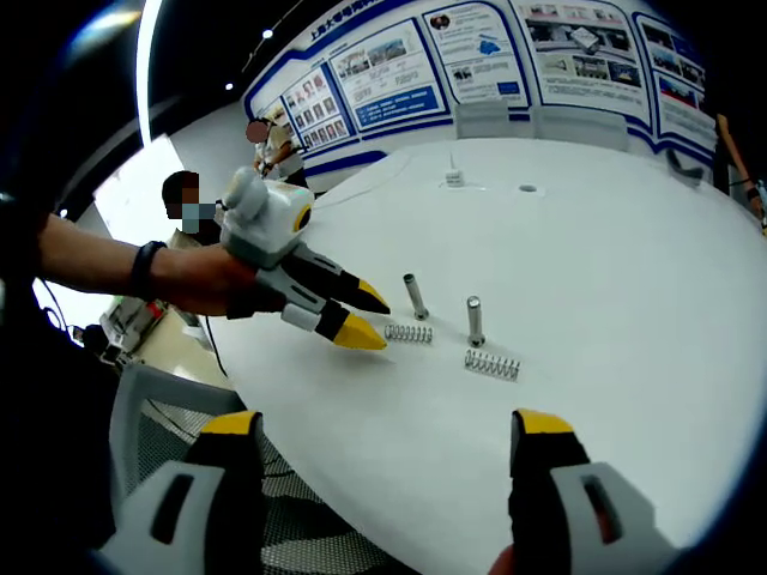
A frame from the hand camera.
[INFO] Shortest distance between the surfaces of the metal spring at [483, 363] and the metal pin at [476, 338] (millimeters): 12
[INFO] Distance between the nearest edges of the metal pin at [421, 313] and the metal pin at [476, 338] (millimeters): 59
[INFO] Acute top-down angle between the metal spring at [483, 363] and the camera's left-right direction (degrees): 30
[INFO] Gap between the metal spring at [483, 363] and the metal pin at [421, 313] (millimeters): 73
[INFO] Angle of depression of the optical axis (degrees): 37
